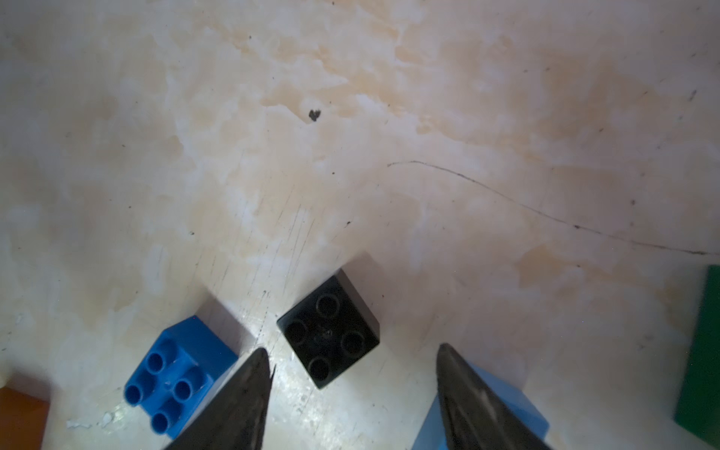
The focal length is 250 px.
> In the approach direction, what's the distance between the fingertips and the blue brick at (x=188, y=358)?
approx. 0.3 inches
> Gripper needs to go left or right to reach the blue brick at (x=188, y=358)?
left
